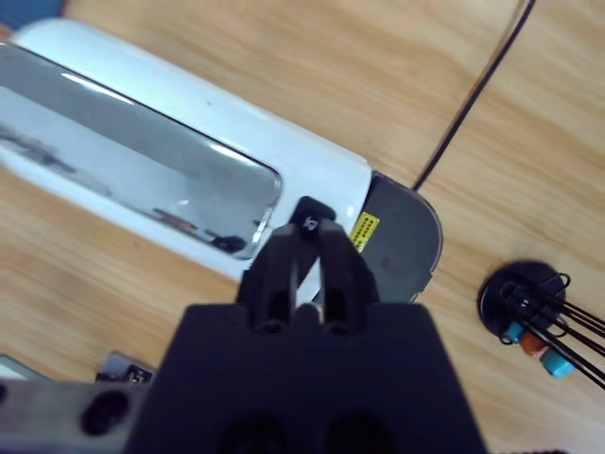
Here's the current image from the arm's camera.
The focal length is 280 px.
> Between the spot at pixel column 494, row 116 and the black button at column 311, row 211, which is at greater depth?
The spot at pixel column 494, row 116, I'd say.
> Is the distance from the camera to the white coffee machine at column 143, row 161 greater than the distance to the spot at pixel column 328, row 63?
nope
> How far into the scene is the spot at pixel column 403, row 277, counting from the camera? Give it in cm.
Approximately 19.7 cm.
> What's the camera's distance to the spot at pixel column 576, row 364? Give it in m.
Around 0.264 m.
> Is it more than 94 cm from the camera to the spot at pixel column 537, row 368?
nope
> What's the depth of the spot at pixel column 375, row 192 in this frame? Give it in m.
It's about 0.183 m away.
